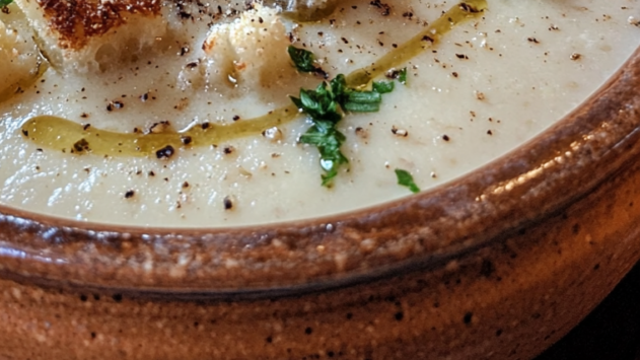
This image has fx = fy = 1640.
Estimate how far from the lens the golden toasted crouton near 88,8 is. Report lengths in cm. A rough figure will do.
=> 27 centimetres.
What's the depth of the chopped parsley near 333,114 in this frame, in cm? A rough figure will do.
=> 26 centimetres.
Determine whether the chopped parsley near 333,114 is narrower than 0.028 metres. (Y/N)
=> Y.
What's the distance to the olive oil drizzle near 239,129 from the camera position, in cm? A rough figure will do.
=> 26 centimetres.
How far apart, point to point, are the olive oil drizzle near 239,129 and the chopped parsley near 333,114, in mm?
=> 15 millimetres.
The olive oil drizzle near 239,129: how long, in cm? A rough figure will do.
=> 8 centimetres.
